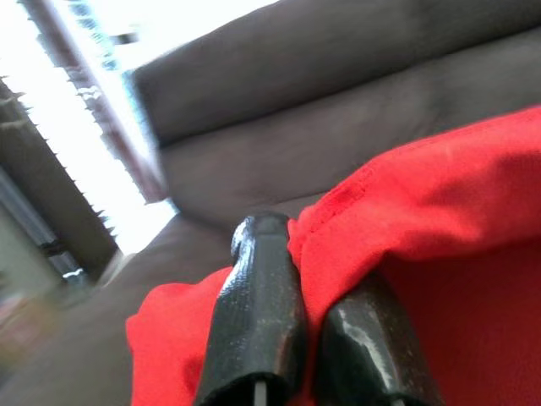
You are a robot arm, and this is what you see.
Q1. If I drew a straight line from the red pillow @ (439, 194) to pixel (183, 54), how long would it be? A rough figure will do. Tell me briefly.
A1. ~85 centimeters

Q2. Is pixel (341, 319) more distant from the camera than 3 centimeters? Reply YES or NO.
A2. YES

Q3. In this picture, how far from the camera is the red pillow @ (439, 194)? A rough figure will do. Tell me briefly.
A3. The red pillow @ (439, 194) sits about 6 centimeters away.

